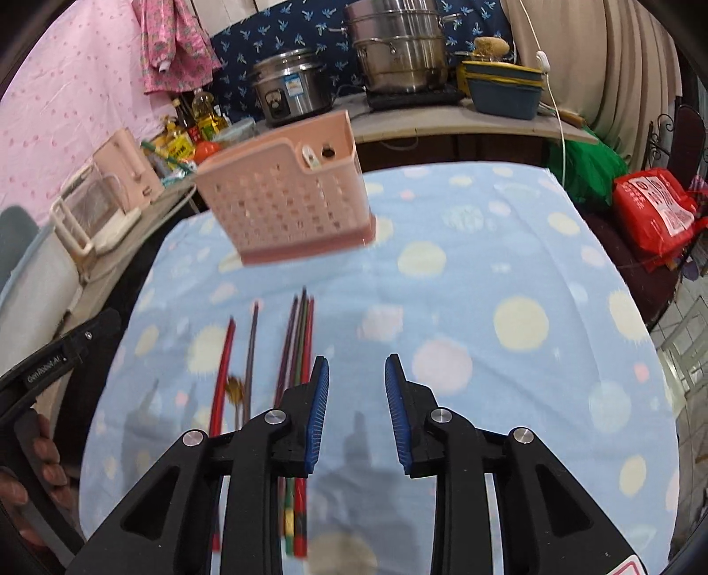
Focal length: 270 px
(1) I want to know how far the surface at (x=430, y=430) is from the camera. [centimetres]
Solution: 7.4 centimetres
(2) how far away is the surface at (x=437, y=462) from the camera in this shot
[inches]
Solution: 2.5 inches
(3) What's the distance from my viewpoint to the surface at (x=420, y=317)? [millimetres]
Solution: 235 millimetres
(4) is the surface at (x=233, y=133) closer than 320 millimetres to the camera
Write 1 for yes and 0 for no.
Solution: 0
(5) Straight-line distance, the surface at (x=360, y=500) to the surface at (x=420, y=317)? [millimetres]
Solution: 158 millimetres
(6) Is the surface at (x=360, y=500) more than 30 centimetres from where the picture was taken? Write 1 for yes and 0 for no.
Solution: 0
